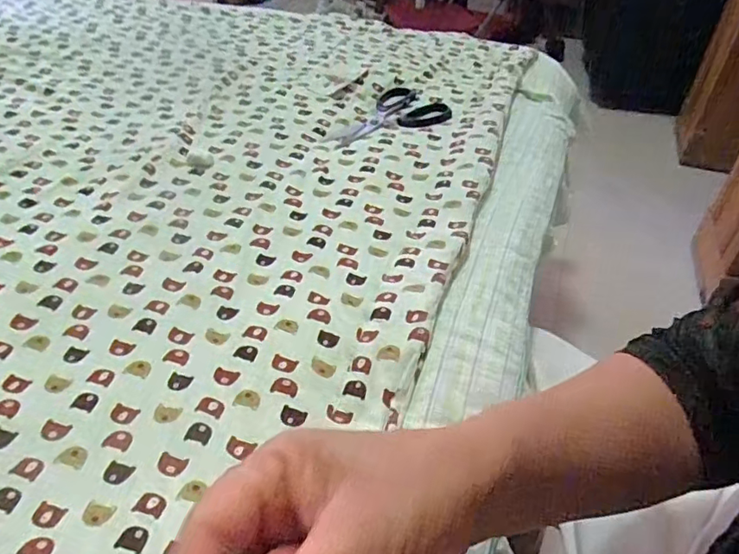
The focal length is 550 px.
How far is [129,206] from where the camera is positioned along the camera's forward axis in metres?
0.550

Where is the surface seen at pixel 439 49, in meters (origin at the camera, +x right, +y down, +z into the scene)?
(0.117, -0.378, 0.911)

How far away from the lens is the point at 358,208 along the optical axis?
56.5cm

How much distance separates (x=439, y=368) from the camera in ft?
1.359

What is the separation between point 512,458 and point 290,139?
52.4 cm

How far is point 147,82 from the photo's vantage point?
30.48 inches

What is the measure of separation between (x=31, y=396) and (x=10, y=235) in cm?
19.4

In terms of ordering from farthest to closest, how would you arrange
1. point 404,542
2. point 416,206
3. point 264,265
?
point 416,206
point 264,265
point 404,542

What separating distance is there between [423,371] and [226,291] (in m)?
0.179

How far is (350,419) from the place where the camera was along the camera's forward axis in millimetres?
389

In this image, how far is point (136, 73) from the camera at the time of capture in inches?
31.42

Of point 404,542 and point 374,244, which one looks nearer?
point 404,542

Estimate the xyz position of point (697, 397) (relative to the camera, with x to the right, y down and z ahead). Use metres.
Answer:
(0.174, 0.064, 0.286)

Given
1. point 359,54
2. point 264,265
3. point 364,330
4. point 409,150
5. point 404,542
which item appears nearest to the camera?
point 404,542

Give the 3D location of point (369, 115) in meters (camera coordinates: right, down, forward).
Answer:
(0.000, -0.214, 0.727)

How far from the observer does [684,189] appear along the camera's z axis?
1.656 meters

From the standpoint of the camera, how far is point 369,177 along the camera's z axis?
608mm

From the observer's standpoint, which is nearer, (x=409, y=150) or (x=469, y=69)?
(x=409, y=150)

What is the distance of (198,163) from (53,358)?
27.6cm

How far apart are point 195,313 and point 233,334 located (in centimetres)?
4.1

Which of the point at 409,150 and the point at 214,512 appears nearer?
the point at 214,512

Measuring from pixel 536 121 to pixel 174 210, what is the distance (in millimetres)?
496

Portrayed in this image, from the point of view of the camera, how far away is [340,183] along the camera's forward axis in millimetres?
599
